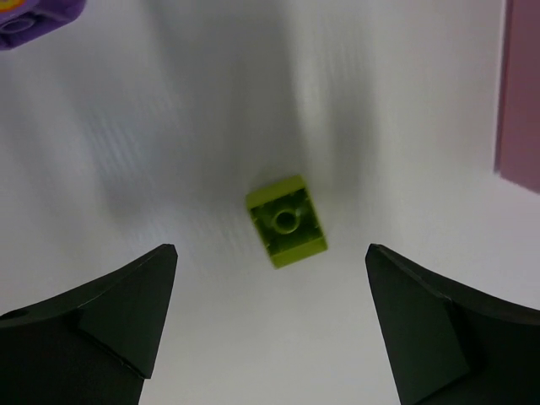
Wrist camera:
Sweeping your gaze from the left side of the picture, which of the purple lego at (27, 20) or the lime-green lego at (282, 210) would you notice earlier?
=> The purple lego
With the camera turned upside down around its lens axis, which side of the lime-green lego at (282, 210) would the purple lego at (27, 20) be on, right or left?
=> Right
